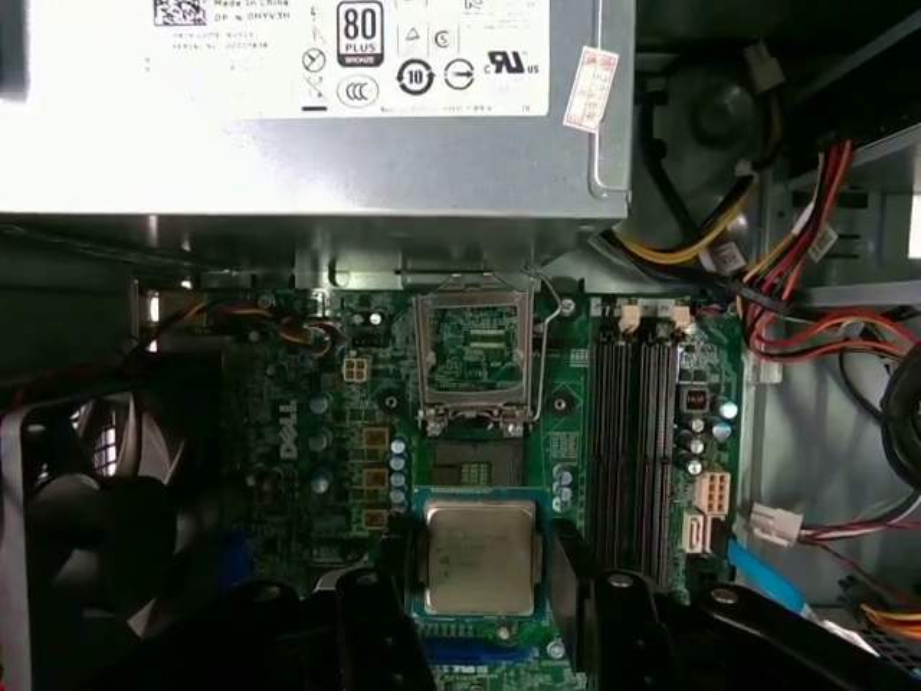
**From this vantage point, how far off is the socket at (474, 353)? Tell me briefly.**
Roughly 25.2 cm.

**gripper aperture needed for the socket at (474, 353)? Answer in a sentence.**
I'd put it at 4.4 cm.

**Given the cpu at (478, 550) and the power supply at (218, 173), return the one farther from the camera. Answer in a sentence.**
The cpu is more distant.

